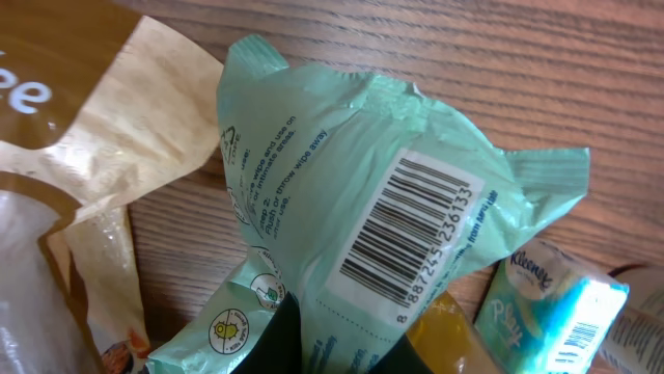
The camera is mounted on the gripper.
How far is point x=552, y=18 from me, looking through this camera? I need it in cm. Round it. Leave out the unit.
16
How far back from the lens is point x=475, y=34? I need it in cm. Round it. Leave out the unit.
16
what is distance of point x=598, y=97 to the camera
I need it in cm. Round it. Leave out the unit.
18
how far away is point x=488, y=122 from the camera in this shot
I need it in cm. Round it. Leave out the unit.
17
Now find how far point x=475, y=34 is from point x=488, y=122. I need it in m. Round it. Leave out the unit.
0.04
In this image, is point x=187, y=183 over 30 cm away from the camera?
no
